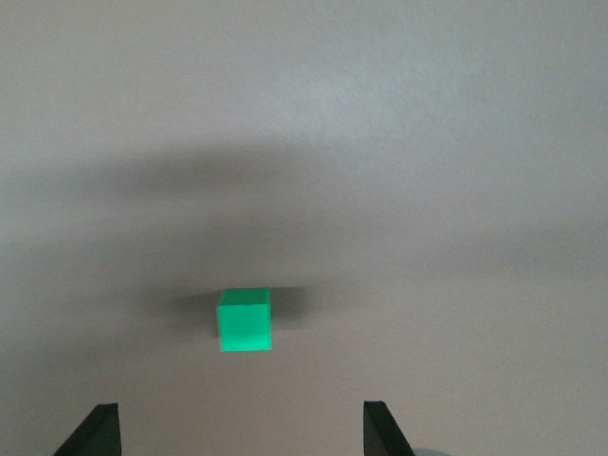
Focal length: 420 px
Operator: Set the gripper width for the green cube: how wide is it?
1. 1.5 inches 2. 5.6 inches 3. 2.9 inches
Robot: 1
